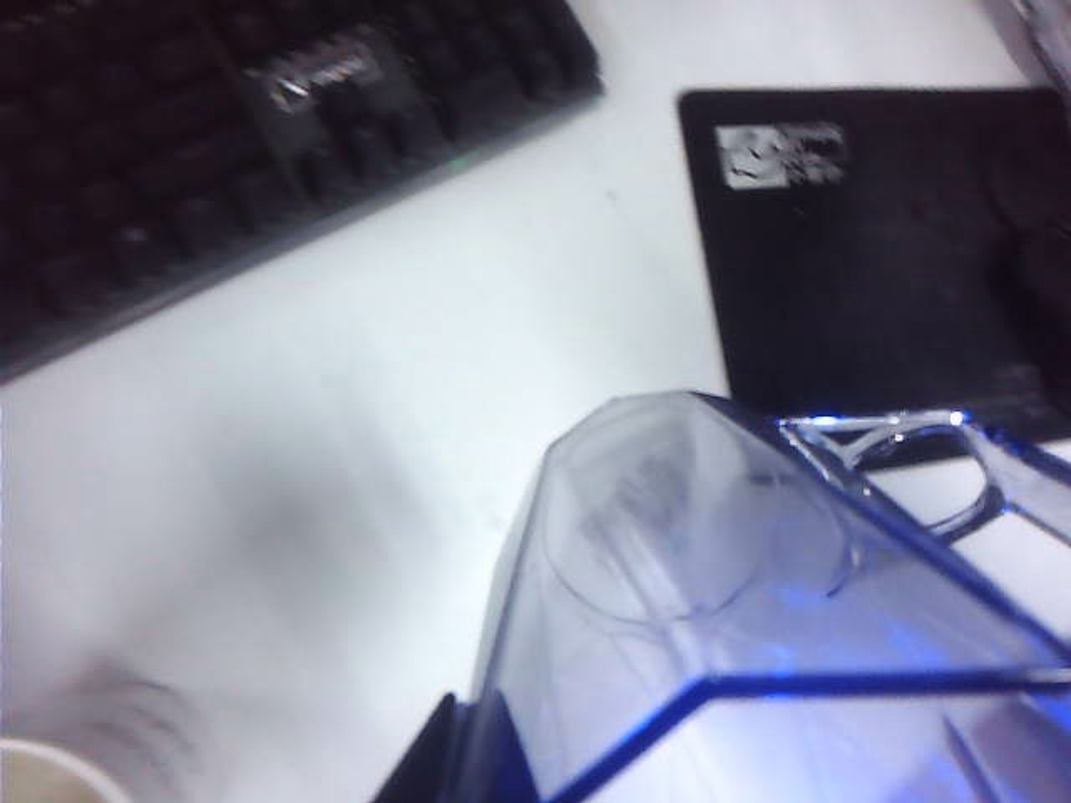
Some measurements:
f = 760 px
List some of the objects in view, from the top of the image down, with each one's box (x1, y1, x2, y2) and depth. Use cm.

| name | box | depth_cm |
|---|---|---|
| black keyboard | [0, 0, 599, 381] | 28.1 |
| black mouse pad | [679, 89, 1071, 440] | 40.0 |

